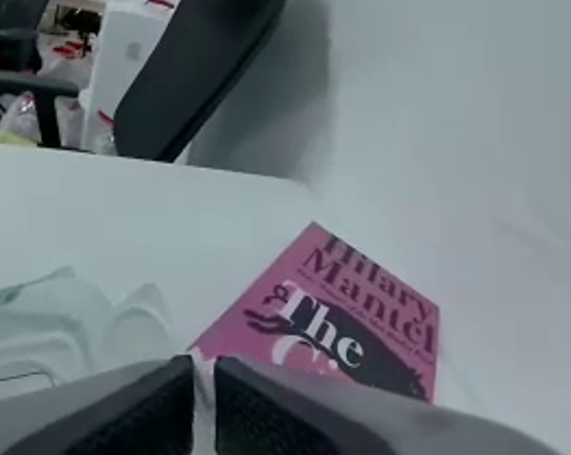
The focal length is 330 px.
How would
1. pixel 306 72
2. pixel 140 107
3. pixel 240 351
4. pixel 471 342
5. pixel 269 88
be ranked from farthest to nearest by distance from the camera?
pixel 140 107 > pixel 269 88 > pixel 306 72 > pixel 471 342 > pixel 240 351

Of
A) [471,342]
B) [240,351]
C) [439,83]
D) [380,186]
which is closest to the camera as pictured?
[240,351]

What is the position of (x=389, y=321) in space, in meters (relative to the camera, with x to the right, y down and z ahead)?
(0.090, 0.080, 0.285)

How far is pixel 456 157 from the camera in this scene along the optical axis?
32.9 centimetres

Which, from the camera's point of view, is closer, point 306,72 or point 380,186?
point 380,186

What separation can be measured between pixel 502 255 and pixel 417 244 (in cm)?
9.1

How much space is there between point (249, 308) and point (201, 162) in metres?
0.656

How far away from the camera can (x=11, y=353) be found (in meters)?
0.107

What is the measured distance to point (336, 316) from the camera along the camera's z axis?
258 mm

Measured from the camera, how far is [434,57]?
13.52 inches

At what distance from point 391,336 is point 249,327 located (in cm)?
12.6

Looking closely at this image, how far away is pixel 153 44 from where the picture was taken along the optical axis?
94.3 cm

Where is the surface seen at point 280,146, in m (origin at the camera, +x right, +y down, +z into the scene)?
(-0.007, -0.140, 0.566)

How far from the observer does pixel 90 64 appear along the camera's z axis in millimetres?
1291

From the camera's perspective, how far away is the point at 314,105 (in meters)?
0.501

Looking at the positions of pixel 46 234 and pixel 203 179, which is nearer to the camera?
pixel 46 234

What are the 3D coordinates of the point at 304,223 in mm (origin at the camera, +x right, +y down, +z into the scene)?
(23, -5, 410)

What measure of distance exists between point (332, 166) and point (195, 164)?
19.34 inches

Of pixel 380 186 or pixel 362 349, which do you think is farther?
pixel 380 186

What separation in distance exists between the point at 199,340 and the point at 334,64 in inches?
17.27

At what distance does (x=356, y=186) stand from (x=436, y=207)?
0.382 ft

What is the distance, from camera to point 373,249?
0.406 m

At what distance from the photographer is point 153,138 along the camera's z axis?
552mm
